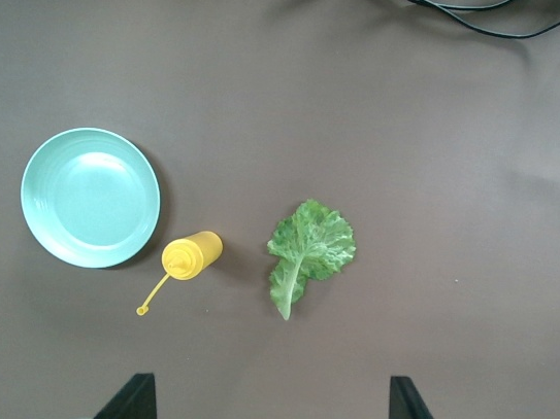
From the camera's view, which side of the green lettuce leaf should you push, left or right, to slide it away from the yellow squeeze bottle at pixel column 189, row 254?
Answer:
left
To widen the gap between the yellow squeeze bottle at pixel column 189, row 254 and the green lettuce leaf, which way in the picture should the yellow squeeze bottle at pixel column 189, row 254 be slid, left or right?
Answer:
left
